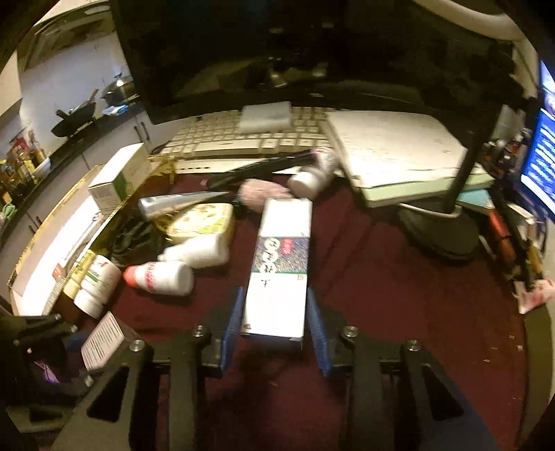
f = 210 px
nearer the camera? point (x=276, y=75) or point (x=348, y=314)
point (x=348, y=314)
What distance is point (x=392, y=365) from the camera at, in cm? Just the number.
6.4
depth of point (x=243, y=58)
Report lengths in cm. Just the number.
25.2
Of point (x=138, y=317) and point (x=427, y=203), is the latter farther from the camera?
Yep.
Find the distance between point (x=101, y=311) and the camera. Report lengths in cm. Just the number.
14.3
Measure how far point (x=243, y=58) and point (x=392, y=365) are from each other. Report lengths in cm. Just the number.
39.4
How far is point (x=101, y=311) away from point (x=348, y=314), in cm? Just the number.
21.8
